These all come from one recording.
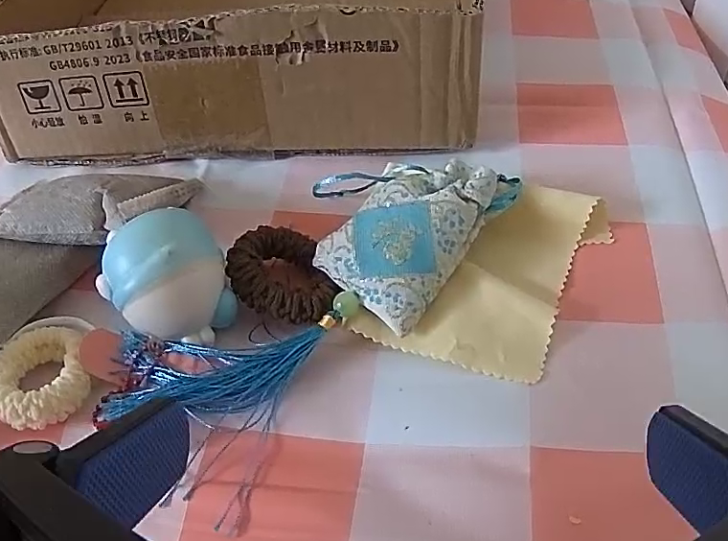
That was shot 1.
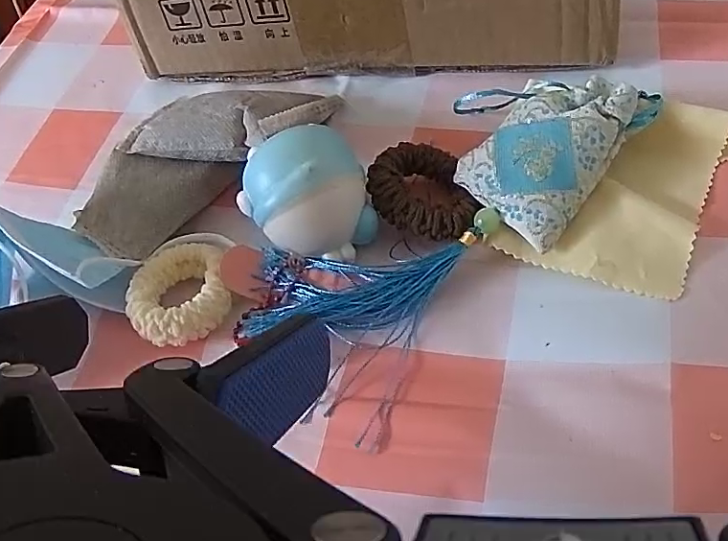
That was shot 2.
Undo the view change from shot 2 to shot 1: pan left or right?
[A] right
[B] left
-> B
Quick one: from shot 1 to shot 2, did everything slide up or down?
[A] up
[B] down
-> A
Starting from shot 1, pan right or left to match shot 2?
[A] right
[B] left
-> B
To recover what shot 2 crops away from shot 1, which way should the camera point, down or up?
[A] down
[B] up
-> B
